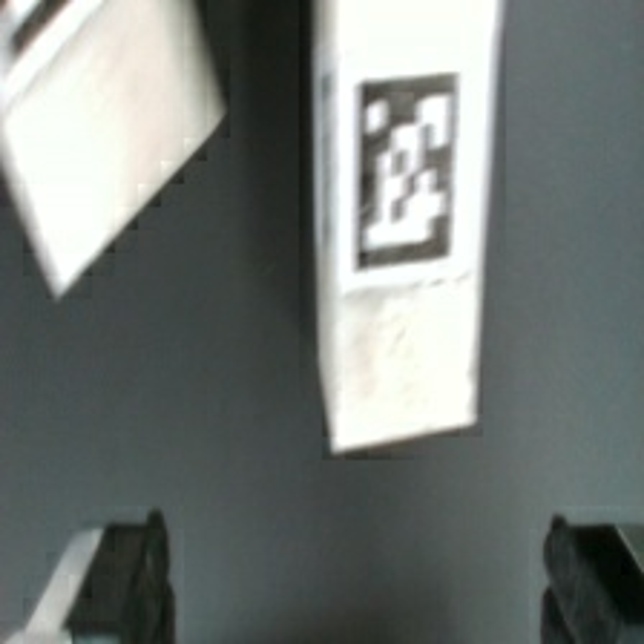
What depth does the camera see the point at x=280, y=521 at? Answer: ~13.6 cm
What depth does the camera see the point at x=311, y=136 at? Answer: ~11.7 cm
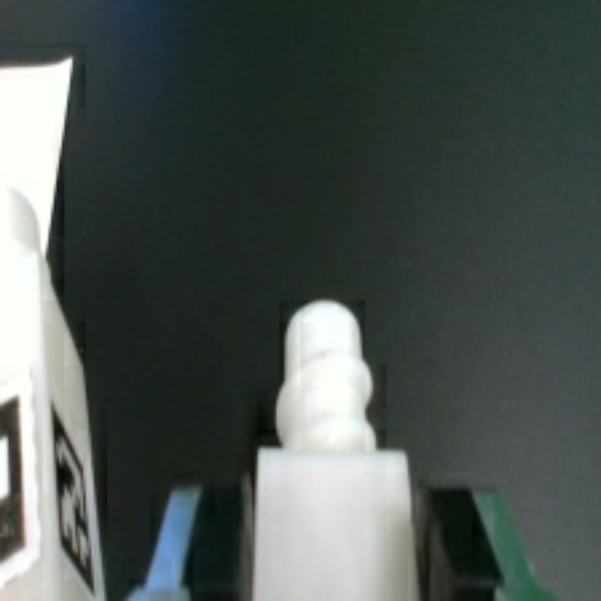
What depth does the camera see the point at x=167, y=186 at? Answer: ~15.1 cm
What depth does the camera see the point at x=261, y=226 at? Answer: ~14.6 cm
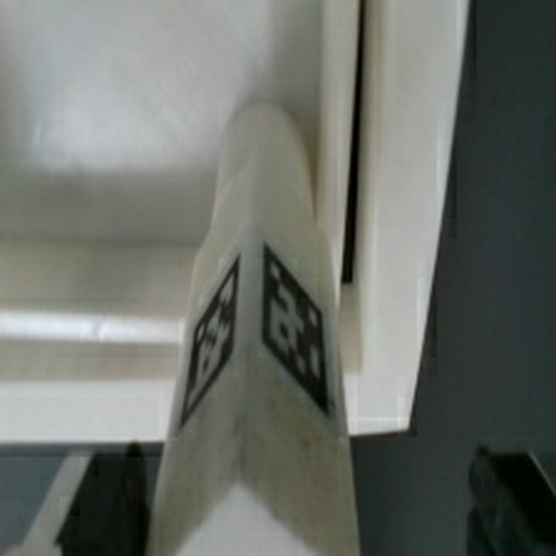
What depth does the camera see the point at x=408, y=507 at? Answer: ~22.2 cm
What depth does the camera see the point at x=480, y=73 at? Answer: ~13.6 cm
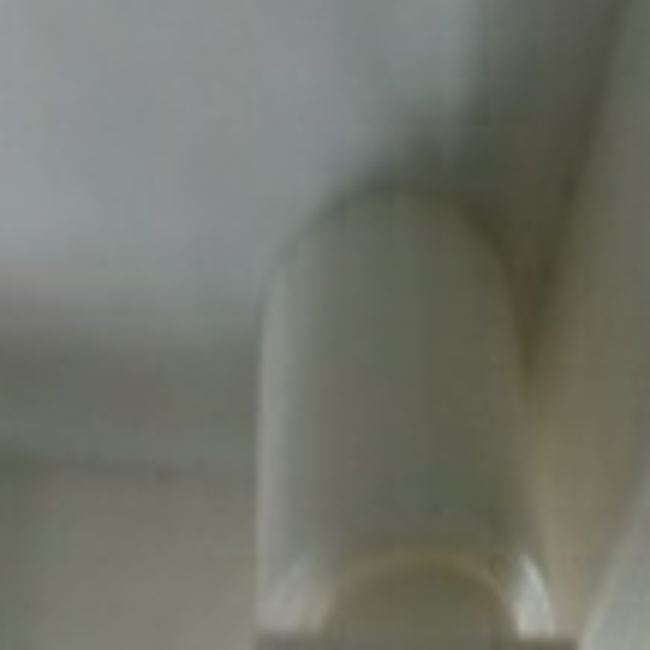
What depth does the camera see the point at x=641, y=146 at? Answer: ~10.2 cm
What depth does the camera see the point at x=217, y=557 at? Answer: ~13.2 cm
